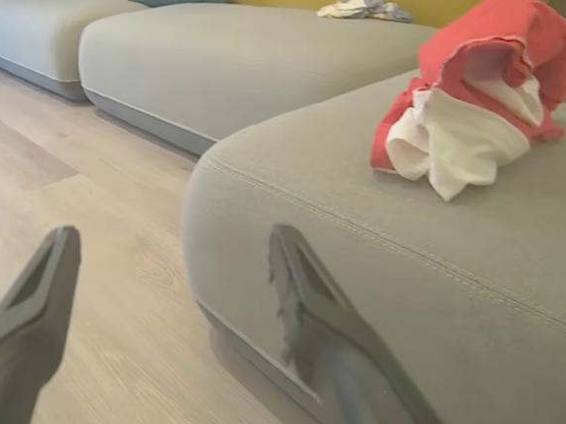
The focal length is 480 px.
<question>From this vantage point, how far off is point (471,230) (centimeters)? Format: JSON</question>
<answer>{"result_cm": 44.9}</answer>
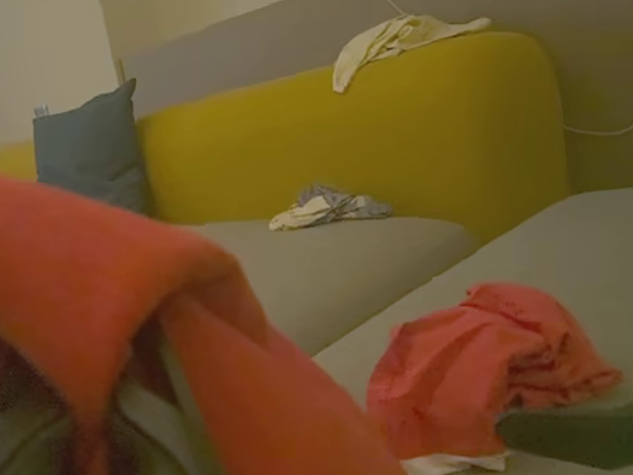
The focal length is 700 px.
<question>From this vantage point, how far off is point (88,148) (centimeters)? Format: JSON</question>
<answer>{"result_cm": 193.7}</answer>
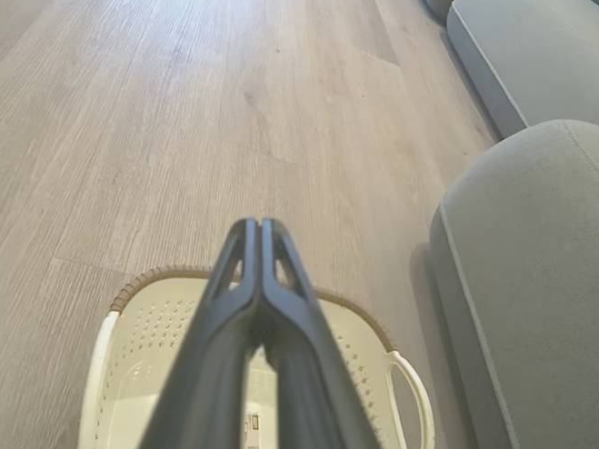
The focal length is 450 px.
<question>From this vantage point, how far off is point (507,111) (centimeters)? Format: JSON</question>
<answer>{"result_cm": 126.9}</answer>
